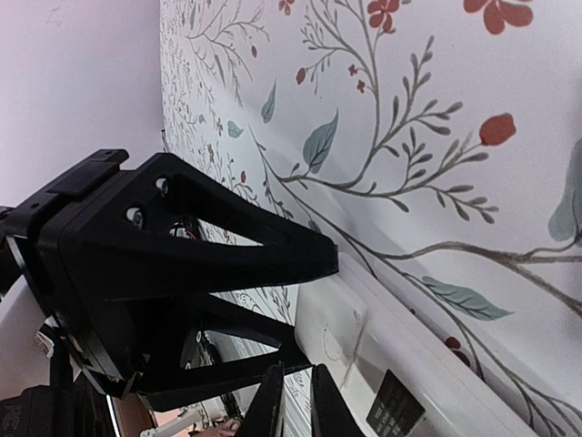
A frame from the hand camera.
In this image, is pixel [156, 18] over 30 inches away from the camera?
No.

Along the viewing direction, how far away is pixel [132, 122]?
56.8 centimeters.

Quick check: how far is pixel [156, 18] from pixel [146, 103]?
17.5 centimeters.

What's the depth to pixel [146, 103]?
55.7 centimeters.

